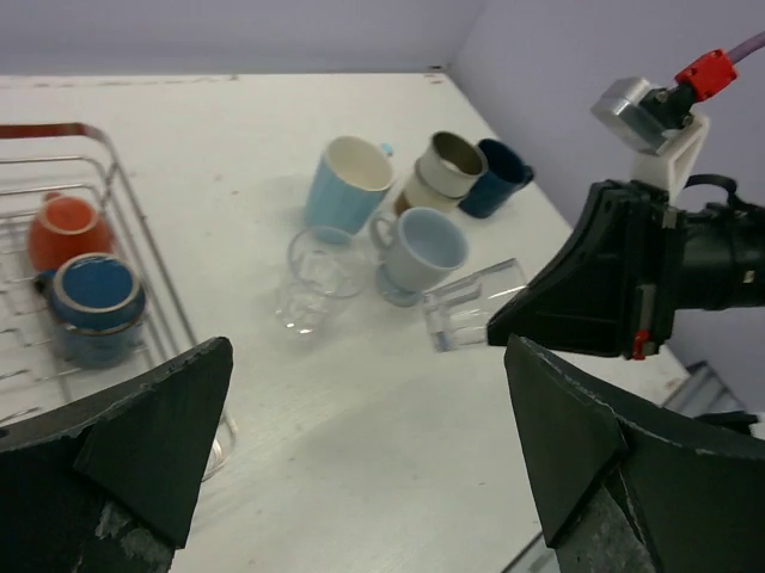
<question>How would the fingertips need to move, in centimeters along the camera axes x forward, y right, z up, to reach the grey-blue cup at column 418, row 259? Give x, y, z.</question>
<answer>(33.8, 3.8, 5.6)</answer>
